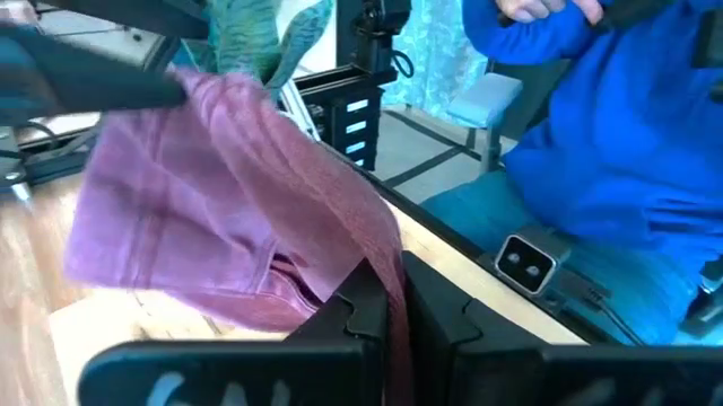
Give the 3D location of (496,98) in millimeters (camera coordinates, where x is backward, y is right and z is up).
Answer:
(-764, 277, 225)

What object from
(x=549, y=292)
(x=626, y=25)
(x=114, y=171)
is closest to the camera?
(x=114, y=171)

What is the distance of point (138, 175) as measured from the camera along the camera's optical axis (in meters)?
0.136

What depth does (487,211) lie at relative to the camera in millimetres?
679

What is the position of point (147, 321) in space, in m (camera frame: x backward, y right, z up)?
(-0.287, -0.172, -0.092)

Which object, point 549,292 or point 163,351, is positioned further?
point 549,292

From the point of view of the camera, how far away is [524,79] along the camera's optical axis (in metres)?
0.889

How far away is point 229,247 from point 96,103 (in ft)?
0.210

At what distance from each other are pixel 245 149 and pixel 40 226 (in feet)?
1.276

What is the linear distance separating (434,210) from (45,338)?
1.866 ft

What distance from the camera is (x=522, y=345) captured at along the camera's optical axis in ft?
0.185

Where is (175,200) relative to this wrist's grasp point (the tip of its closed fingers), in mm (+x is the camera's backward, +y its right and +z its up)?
(-30, -83, 21)

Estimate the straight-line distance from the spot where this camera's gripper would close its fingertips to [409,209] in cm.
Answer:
31.0

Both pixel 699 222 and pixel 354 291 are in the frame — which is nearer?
pixel 354 291

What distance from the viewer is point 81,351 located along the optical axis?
0.265m

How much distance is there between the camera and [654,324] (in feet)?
1.698

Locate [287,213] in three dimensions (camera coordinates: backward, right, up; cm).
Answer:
(-11.5, -2.4, -0.3)

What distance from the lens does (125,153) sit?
13.3 centimetres

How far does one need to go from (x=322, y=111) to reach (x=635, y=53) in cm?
64.1

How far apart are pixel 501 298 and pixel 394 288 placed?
0.275 meters

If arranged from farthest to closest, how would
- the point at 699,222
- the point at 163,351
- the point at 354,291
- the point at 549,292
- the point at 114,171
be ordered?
the point at 699,222 > the point at 549,292 > the point at 114,171 > the point at 354,291 > the point at 163,351

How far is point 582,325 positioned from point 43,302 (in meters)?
0.445

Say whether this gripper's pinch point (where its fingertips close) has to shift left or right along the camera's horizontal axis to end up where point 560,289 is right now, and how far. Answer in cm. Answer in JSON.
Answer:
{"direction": "right", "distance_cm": 15.0}

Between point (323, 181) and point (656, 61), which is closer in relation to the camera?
point (323, 181)

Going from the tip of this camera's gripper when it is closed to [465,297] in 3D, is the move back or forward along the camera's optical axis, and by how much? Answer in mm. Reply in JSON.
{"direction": "back", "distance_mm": 34}

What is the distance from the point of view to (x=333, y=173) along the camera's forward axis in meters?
0.103

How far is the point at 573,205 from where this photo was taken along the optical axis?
0.612 meters
